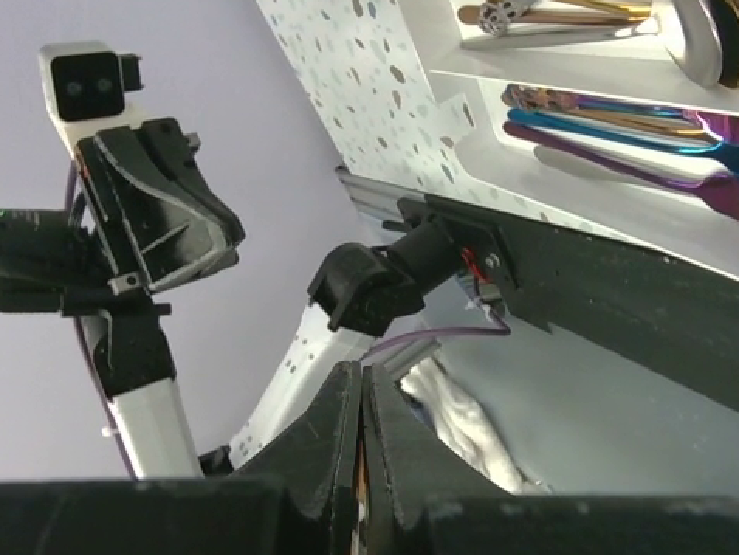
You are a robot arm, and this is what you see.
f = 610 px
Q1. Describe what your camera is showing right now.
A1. A black and white robot arm is mounted at the edge of a speckled table, next to a white tray holding shiny metallic utensils, with dark gripper fingers in the foreground.

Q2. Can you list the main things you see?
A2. Robot arm, cutlery, white tray, speckled surface, white cloth

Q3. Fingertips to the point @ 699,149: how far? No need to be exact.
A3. approximately 22 centimetres

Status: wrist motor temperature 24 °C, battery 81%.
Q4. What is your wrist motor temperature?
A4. My wrist motor temperature is 24 °C.

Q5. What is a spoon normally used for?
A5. Eating, stirring or serving food

